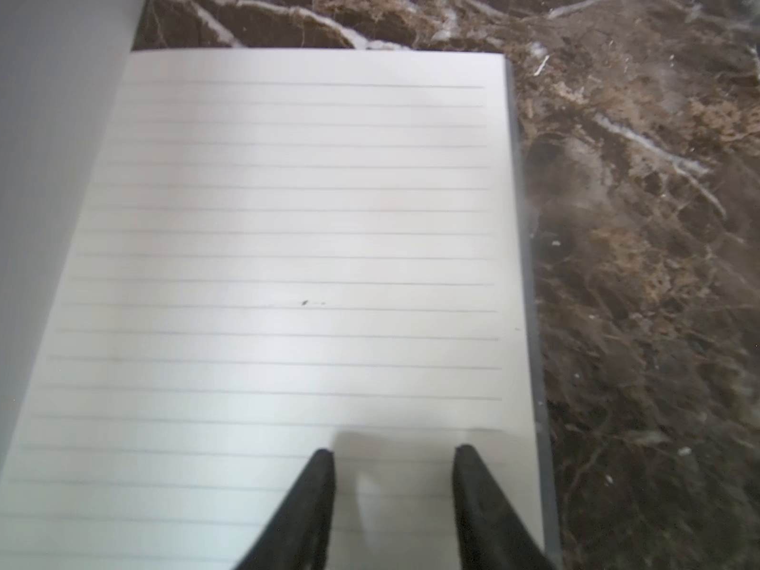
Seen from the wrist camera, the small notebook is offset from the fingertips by 1.5 inches left.
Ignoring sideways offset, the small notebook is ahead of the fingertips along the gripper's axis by 1.5 inches.
